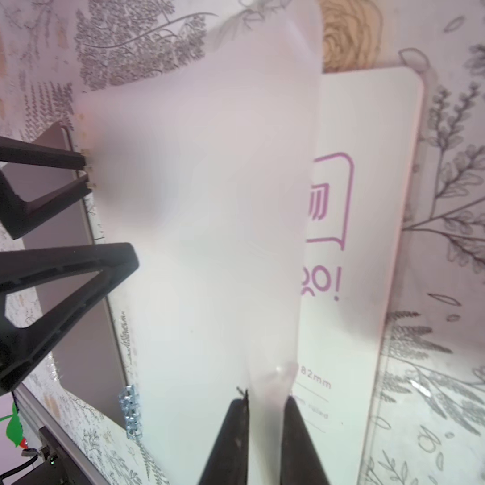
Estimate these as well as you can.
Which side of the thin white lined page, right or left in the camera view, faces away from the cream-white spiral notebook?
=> left
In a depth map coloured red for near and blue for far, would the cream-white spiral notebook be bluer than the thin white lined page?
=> no
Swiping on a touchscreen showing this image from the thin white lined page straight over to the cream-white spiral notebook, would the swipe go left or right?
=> right
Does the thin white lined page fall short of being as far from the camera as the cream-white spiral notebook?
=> no
